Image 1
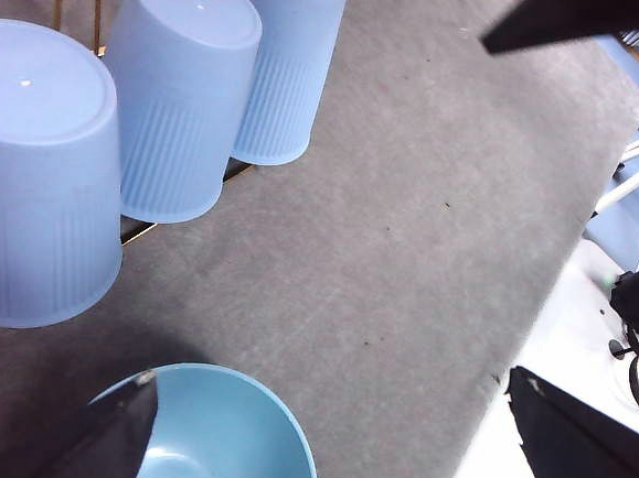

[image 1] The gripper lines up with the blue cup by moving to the left.
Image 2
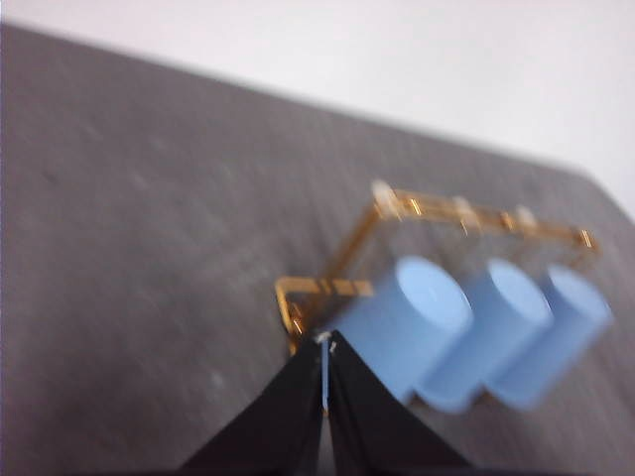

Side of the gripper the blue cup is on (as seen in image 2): right
